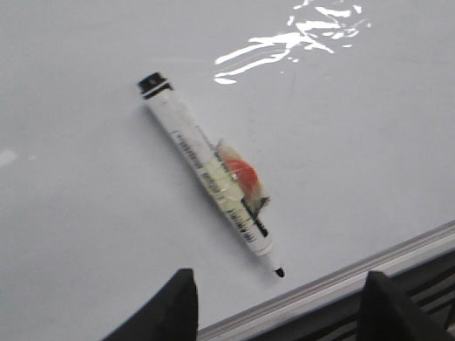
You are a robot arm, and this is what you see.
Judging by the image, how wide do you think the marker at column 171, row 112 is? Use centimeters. It measures about 1.6 cm.
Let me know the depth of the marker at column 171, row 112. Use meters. 0.215 m, roughly.
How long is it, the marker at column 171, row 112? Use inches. around 5.4 in
